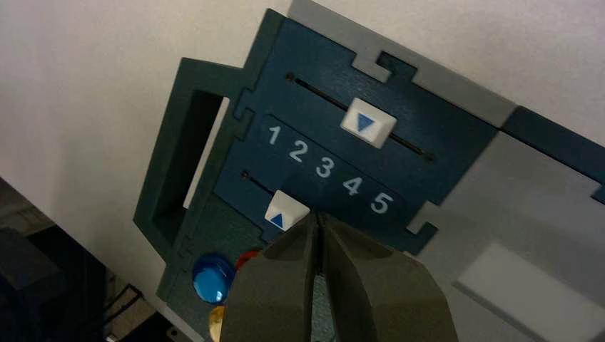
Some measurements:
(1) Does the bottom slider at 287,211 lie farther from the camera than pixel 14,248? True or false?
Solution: False.
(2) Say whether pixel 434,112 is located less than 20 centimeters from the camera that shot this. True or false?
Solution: True.
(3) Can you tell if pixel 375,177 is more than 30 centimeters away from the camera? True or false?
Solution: False.
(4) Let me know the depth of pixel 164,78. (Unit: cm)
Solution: Around 28.1 centimeters.
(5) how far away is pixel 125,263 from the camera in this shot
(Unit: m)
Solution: Around 0.363 meters.
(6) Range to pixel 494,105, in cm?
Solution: Around 11.3 centimeters.
